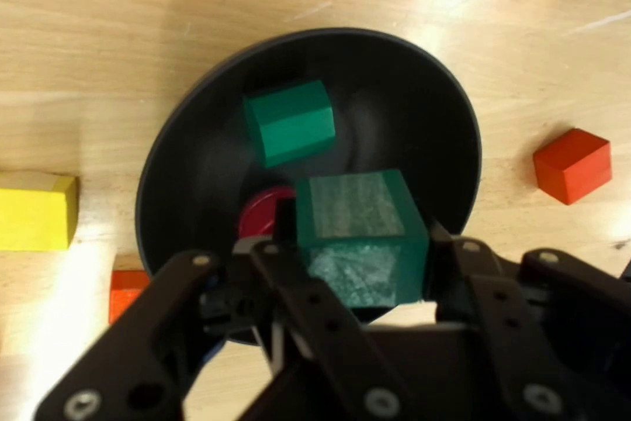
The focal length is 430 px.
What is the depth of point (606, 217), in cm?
37.1
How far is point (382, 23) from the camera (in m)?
0.23
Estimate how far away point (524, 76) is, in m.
0.27
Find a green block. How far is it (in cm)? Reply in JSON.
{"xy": [289, 113], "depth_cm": 20.0}
